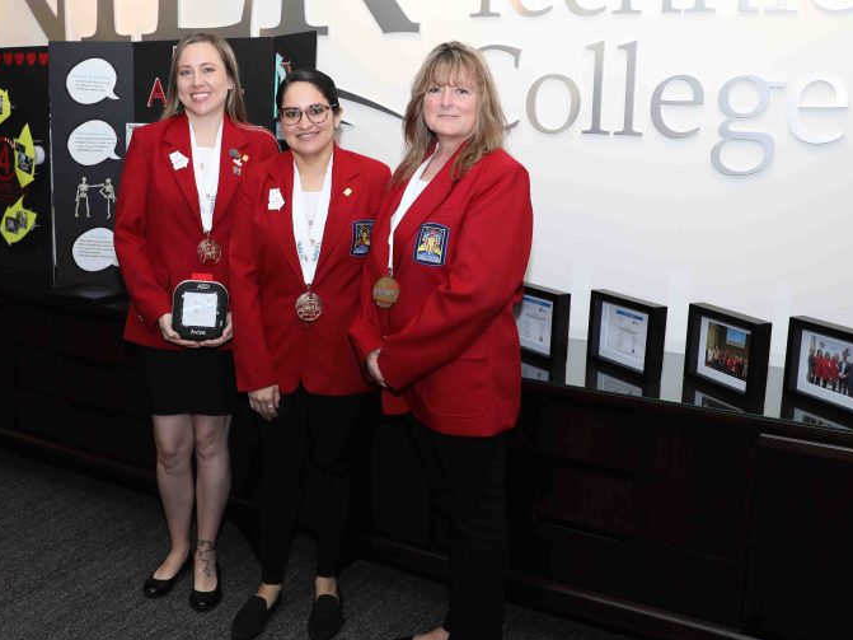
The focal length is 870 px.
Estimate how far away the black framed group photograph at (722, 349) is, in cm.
224.2
